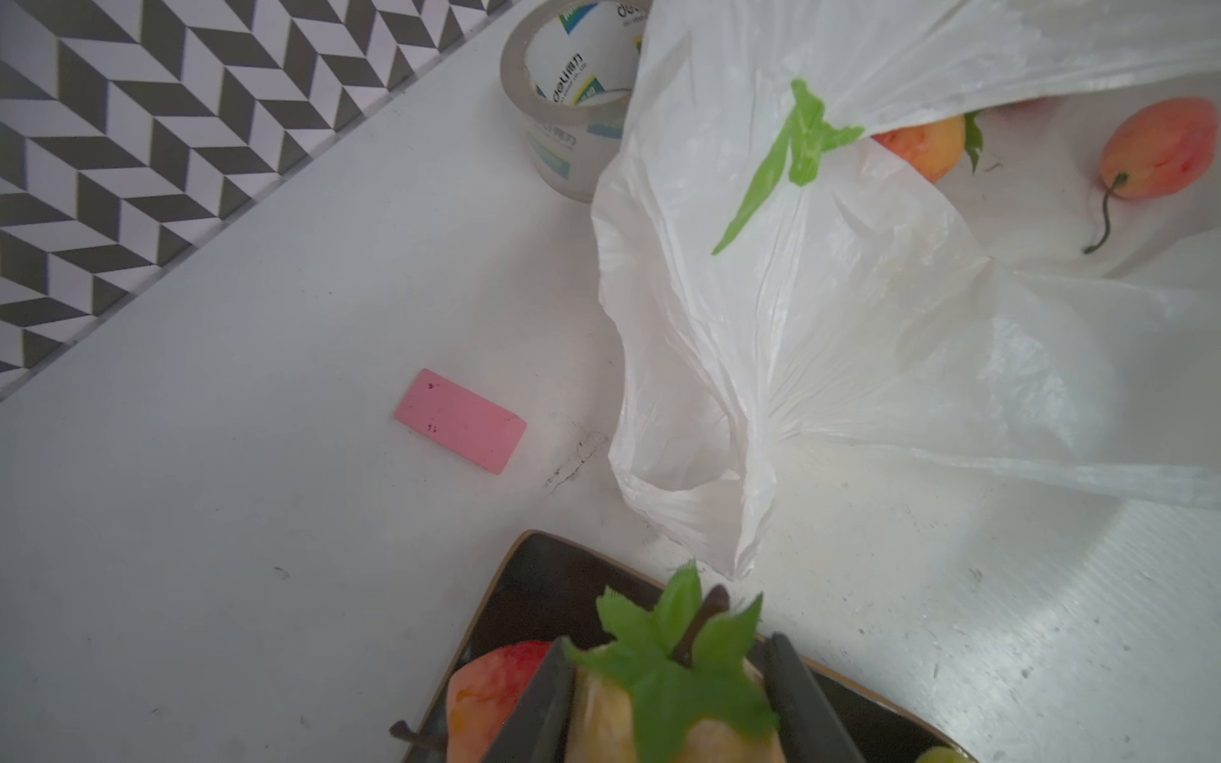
For which would a laser rangefinder at the camera measure a longer light flight time: the pink block at (460, 420) or the pale leafy fruit at (605, 720)?
the pink block

If they were matching objects, which would take up more pixels in this wrist-camera shot, the pink block at (460, 420) or the pale leafy fruit at (605, 720)?
the pale leafy fruit

